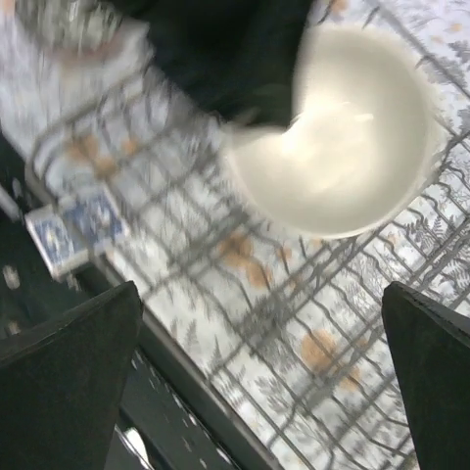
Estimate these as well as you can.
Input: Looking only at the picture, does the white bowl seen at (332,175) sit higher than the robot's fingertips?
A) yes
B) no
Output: A
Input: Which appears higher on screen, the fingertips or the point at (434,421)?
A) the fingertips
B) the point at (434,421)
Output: A
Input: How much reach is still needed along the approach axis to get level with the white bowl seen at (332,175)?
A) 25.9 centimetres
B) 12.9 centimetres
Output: B
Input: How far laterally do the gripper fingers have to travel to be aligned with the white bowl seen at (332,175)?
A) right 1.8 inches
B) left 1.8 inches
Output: A
